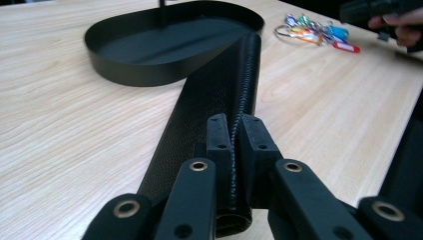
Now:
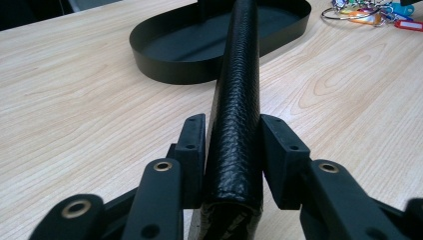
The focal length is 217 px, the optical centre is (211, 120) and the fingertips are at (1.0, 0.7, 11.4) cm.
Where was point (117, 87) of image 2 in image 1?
[67, 86]
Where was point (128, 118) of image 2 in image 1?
[76, 117]
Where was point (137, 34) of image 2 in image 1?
[93, 33]
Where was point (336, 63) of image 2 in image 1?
[283, 74]
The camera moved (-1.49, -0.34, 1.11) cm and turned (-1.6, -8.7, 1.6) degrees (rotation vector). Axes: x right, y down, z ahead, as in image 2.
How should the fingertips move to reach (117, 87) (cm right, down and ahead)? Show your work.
Match in image 1: (67, 86)
Lens distortion: small
Without the rotation = (67, 86) rotated by (1.6, 8.7, -1.6) degrees = (109, 86)
Parallax in x = 109 - 117 = -8 px, too small to triangulate
Estimated depth ≈ 25.7 cm
Right of the camera = (x - centre x) × depth / focal length = (117 - 211) × 25.7 / 217 = -11.1 cm
Down from the camera = (y - centre y) × depth / focal length = (87 - 120) × 25.7 / 217 = -3.9 cm
Offset = (right, down, depth) - fingertips = (-11.1, -3.9, 25.7) - (1.0, 0.7, 11.4) = (-12.1, -4.6, 14.3) cm
Between the fingers? no
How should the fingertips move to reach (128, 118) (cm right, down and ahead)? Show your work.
Match in image 1: (76, 117)
Lens distortion: small
Without the rotation = (76, 117) rotated by (1.6, 8.7, -1.6) degrees = (118, 114)
Parallax in x = 118 - 128 = -10 px
Pixels from centre = 118 - 211 = -93 px
Depth = (focal length × move right - pixels from centre × move ahead) / parallax = (217 × (-1.49) - (-93) × 1.11) / (-10) = (-323.33 - (-103.23)) / (-10) = -220.1 / (-10) = 22.0 cm
Right of the camera = (x - centre x) × depth / focal length = (128 - 211) × 22.0 / 217 = -8.4 cm
Down from the camera = (y - centre y) × depth / focal length = (118 - 120) × 22.0 / 217 = -0.2 cm
Offset = (right, down, depth) - fingertips = (-8.4, -0.2, 22.0) - (1.0, 0.7, 11.4) = (-9.4, -0.9, 10.6) cm
Between the fingers? no
